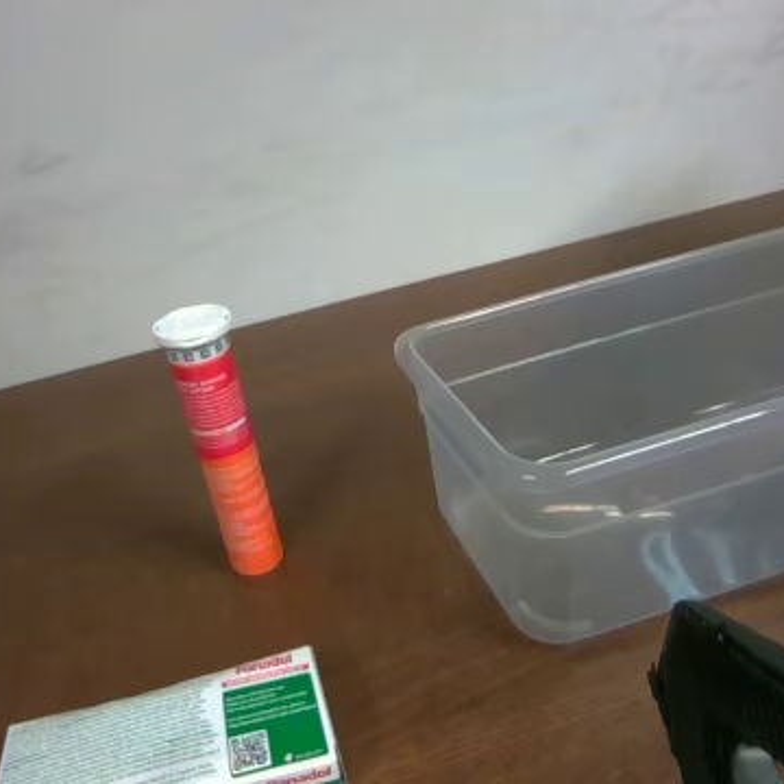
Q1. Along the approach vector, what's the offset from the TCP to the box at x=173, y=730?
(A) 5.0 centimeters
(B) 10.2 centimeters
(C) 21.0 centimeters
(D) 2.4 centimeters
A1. B

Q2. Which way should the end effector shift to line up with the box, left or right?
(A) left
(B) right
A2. A

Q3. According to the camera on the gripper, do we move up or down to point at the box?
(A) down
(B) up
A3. A

